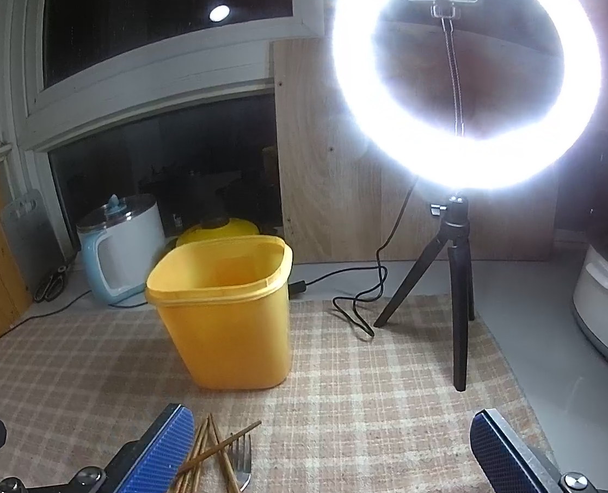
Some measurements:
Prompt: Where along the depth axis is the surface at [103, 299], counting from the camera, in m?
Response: I'd say 0.519m.

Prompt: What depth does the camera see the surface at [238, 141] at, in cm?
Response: Roughly 66.3cm.

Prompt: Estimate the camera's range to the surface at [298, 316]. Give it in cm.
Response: The surface at [298, 316] sits about 47.3cm away.

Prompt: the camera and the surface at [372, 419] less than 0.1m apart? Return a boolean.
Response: false

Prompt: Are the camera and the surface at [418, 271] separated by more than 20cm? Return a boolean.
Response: true

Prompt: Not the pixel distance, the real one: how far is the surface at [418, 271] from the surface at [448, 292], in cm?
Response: It comes to 16.6cm.

